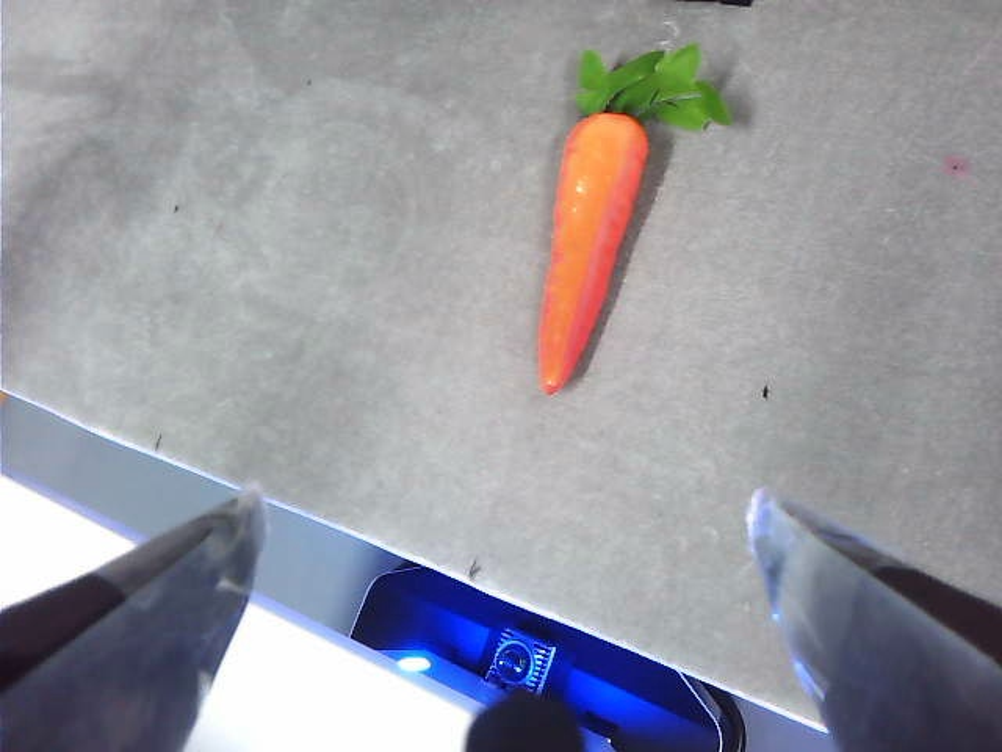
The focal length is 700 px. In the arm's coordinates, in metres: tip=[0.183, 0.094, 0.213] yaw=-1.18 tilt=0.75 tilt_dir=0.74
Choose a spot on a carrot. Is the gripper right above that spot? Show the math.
Carrot: pixel (592, 235)
Spot straight below the gripper: (644, 573)
Gap right in the picture ≈ -0.012 m
Gap up in the picture ≈ 0.154 m
Picture right, in the arm's axes = (cos(yaw), sin(yaw)) = (cos(-1.18), sin(-1.18)) = (0.381, -0.925)
Picture up, in the arm's axes = (-sin(yaw), cos(yaw)) = (0.925, 0.381)
Move = gap right × picture right + gap up × picture up = -0.012 × (0.381, -0.925) + 0.154 × (0.925, 0.381) = (0.138, 0.070) m
Target = tip + move = (0.183, 0.094) + (0.138, 0.070) = (0.321, 0.164) m
Distance to move = √(0.138² + 0.070²) = 0.155 m
Lined up (within 0.02 m)? 0.155 ≥ 0.02, so no
